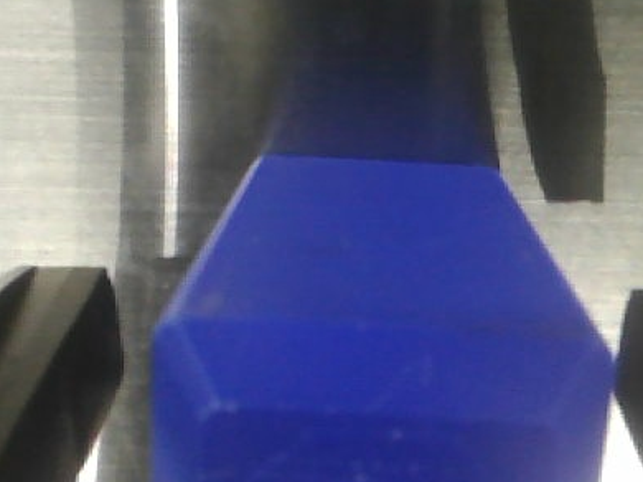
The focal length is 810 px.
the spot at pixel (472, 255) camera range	105 mm
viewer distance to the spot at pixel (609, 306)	153 mm
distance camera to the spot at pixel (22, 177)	152 mm
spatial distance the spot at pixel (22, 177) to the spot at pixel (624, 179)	109 mm
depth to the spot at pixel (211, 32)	140 mm
